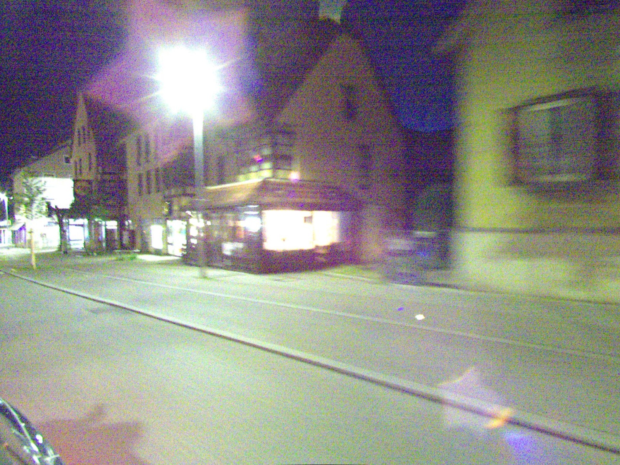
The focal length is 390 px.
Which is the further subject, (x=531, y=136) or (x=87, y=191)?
(x=87, y=191)

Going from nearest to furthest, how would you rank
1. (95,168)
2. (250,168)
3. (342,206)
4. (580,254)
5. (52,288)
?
(580,254), (52,288), (342,206), (250,168), (95,168)

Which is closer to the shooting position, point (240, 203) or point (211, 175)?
point (240, 203)

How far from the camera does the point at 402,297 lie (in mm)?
8046

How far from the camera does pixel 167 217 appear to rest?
24.2m

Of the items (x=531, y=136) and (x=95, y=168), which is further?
(x=95, y=168)

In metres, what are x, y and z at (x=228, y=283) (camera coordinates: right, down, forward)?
(-2.57, 1.55, 12.33)

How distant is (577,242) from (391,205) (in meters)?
14.8

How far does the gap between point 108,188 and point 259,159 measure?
22903 millimetres

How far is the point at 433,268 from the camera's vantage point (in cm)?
1186

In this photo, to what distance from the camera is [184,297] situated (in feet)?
32.3

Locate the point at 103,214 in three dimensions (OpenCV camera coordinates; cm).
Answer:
(-1463, -122, 2810)

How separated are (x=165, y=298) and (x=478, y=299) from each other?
7290 mm

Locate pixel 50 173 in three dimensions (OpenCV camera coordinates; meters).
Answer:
(-31.48, -6.99, 48.32)

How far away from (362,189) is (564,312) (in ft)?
46.5

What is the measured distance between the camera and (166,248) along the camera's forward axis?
26.0 meters

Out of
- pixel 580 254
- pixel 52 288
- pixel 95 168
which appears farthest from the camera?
pixel 95 168

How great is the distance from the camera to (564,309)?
6.51 metres

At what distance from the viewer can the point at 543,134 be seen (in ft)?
23.8

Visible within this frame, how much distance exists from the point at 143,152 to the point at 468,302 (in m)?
27.4

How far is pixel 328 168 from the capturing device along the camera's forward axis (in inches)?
717

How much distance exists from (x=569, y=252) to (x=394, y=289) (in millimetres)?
3703

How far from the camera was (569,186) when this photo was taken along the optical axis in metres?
6.64
